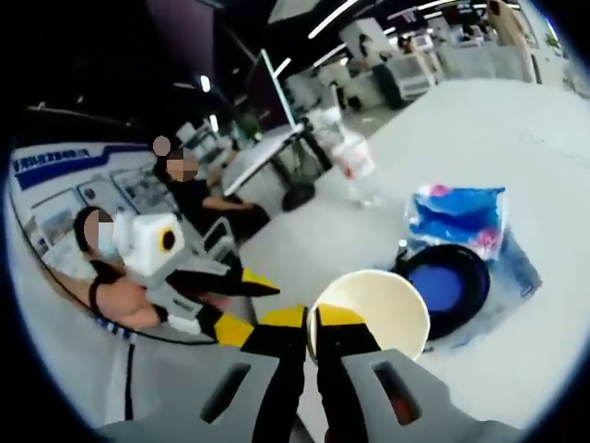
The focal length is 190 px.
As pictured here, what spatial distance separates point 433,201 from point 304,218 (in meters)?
0.268

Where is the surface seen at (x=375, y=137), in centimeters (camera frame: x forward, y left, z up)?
(52.5, -21.5, 23.5)

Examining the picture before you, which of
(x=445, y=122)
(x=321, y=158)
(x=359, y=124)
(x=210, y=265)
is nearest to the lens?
(x=210, y=265)

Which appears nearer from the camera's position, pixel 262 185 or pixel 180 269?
pixel 180 269

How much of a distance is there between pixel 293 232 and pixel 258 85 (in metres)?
0.440

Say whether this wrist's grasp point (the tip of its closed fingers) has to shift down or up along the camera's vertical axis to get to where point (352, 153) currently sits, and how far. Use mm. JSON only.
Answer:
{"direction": "up", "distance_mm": 146}

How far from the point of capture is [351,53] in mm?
2755

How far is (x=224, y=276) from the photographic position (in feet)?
0.669

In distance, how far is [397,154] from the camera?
39.5cm

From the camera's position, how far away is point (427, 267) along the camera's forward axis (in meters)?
0.177

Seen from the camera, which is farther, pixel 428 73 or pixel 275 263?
pixel 428 73

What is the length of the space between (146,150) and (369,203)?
4719 mm

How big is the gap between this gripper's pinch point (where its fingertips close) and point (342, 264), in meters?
0.152

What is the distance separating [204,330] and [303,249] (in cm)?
23.3

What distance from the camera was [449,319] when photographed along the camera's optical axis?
119 mm

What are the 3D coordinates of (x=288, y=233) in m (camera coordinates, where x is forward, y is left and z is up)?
(0.416, 0.033, -0.037)

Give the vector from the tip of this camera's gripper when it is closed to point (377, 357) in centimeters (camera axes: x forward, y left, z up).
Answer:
(-7.8, -1.4, 0.8)

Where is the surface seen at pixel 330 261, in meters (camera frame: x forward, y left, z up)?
(0.289, -0.041, -0.068)

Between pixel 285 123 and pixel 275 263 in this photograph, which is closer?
pixel 275 263

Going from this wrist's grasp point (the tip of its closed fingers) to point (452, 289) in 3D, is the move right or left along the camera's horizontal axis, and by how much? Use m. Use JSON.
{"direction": "right", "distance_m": 0.134}

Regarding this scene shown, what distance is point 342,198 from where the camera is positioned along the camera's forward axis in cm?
39.4

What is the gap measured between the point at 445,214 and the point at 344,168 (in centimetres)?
16.3

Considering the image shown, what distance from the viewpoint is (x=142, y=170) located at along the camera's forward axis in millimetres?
2568

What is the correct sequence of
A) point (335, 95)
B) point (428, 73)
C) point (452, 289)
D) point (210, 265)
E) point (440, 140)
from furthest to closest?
point (428, 73) → point (335, 95) → point (440, 140) → point (210, 265) → point (452, 289)

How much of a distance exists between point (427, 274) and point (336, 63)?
173.88 inches

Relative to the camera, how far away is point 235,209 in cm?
152.5

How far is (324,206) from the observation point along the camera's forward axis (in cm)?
41.2
